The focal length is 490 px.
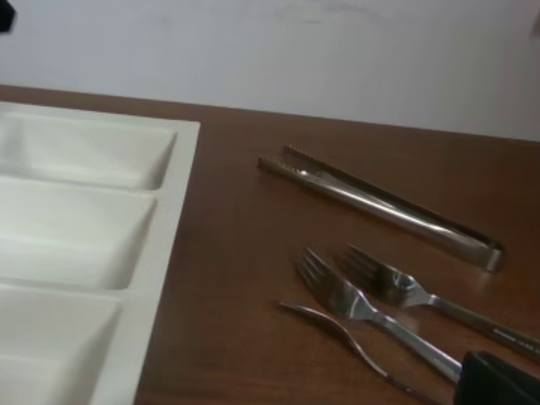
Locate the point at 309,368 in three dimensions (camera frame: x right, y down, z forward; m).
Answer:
(0.023, 0.099, 0.295)

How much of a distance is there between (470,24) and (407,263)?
32.7 centimetres

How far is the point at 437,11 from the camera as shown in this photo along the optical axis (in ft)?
1.845

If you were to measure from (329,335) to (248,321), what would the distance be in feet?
0.173

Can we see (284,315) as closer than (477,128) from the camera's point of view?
Yes

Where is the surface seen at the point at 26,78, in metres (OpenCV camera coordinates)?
(-0.305, -0.155, 0.577)

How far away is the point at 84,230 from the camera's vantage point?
0.341m

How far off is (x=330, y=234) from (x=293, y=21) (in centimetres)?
27.7

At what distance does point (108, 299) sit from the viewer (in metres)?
0.245

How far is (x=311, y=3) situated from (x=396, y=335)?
384 mm

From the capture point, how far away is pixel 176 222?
307 millimetres

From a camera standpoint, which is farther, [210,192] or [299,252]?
[210,192]

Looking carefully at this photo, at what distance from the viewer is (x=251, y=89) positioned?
23.67 inches

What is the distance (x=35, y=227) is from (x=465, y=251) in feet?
1.104

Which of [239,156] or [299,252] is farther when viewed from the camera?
[239,156]

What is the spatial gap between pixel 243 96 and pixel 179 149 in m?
0.239

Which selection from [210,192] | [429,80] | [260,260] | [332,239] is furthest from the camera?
[429,80]

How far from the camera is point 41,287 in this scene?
0.802ft

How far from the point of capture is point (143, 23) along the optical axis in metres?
0.550

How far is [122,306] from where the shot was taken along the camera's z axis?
0.243 meters

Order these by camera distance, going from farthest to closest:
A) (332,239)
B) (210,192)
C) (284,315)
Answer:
1. (210,192)
2. (332,239)
3. (284,315)

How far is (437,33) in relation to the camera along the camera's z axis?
57.6 cm

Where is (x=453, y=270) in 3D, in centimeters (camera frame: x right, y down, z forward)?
(14.2, 5.3, 39.9)
